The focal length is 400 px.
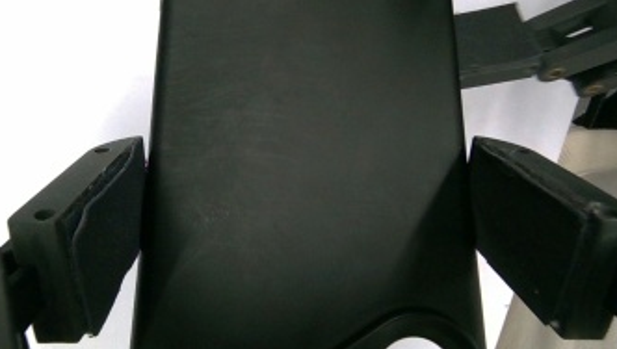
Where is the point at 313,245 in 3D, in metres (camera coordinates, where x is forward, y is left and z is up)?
(0.084, -0.001, -0.015)

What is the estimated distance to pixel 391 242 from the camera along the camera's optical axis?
87 mm

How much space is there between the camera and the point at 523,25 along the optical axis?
127mm

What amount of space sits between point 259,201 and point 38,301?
0.139 ft

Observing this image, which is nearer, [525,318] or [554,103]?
[525,318]

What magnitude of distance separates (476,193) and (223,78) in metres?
0.06

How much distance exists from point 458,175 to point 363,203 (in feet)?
0.07

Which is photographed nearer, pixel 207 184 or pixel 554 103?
pixel 207 184

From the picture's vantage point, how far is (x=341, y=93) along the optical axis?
90 millimetres

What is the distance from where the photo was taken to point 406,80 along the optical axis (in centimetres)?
9.3

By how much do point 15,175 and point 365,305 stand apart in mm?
176

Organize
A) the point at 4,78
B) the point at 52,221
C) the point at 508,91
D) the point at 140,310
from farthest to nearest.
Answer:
1. the point at 508,91
2. the point at 4,78
3. the point at 140,310
4. the point at 52,221

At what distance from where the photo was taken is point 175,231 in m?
0.08

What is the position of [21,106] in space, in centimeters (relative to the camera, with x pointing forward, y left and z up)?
(18.4, 13.9, 3.3)

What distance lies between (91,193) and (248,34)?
0.05 m

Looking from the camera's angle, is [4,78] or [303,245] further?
[4,78]

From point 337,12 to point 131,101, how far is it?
0.457 feet

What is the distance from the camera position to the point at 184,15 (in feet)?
0.30

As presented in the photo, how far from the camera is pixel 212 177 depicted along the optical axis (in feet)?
0.27

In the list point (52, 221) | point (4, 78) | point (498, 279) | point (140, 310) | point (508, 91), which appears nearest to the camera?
point (52, 221)

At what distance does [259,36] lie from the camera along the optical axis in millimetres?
91

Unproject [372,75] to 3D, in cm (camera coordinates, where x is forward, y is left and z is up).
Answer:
(9.2, -1.4, 2.3)

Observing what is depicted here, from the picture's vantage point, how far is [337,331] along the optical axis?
0.08 meters
